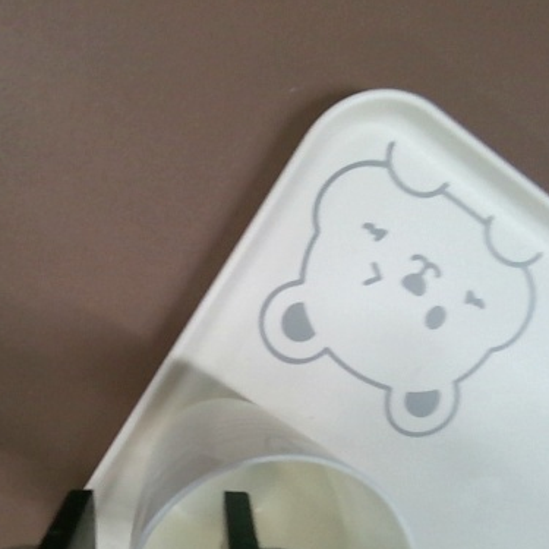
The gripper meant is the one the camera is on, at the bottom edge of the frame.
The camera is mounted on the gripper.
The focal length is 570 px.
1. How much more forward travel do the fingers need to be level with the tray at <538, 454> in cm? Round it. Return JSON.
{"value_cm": 7}
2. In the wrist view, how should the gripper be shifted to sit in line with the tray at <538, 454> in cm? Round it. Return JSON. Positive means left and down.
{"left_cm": -16, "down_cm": 0}
